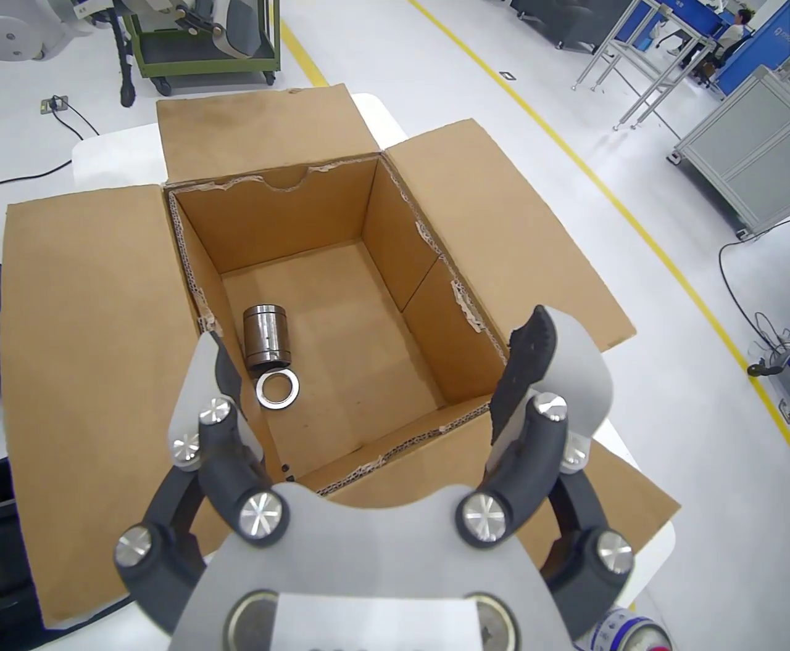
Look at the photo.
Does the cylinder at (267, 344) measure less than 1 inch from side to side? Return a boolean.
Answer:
false
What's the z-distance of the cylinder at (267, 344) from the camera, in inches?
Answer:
13.3 inches
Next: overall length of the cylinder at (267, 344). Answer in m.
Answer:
0.081 meters
